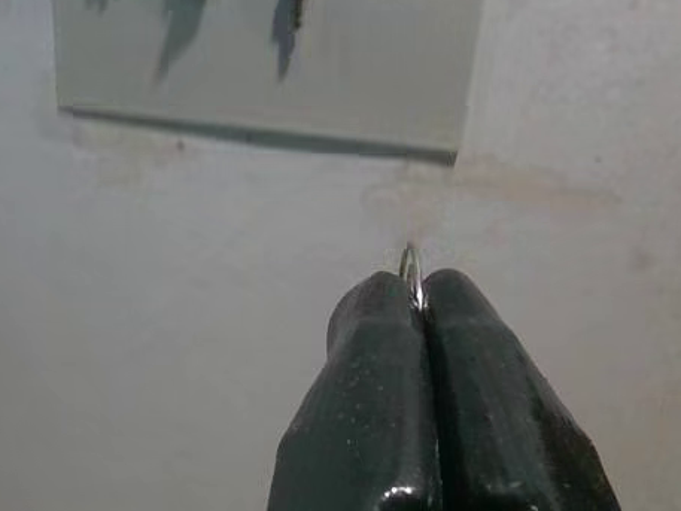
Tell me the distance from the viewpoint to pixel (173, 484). The camera is separated from pixel (173, 484) by 572 millimetres.
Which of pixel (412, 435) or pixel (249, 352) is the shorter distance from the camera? Between pixel (412, 435) and pixel (249, 352), the lens is nearest to pixel (412, 435).
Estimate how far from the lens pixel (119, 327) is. The camera sees pixel (119, 327) at a depth of 518 millimetres.
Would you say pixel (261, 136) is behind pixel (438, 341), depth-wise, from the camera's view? yep
